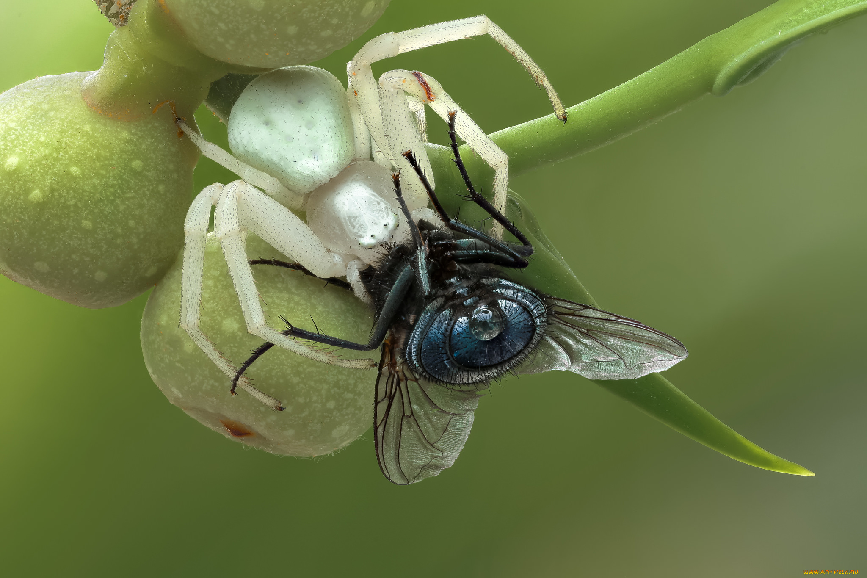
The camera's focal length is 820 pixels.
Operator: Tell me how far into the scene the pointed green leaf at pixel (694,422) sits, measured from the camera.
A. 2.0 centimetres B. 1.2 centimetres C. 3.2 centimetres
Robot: C
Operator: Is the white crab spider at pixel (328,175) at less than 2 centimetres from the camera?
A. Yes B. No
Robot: B
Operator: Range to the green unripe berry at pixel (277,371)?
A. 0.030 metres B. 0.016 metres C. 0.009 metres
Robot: A
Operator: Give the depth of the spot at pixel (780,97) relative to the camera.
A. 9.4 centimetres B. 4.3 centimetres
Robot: B
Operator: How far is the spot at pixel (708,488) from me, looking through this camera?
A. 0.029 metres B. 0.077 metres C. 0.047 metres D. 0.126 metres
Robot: C
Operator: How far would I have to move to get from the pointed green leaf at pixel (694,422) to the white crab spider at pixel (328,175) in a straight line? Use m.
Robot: 0.017 metres
